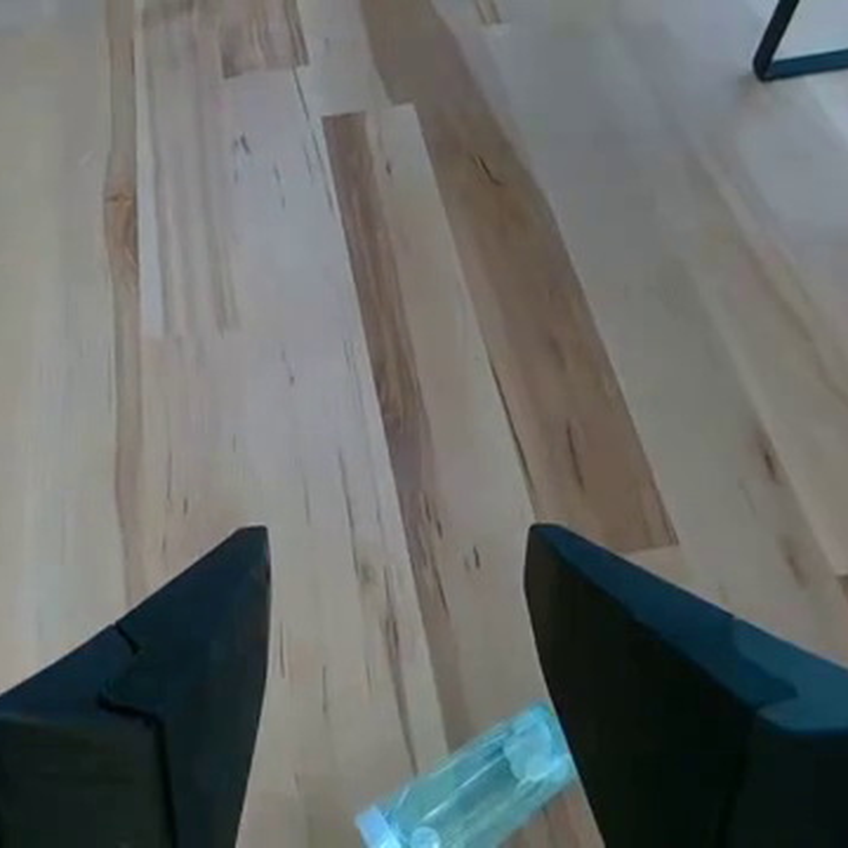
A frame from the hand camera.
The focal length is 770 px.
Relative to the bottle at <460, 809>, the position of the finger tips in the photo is higher.
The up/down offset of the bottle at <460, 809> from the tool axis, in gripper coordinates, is 4 in down.
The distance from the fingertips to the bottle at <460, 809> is 5 in.
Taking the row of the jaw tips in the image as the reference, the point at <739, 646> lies below it.
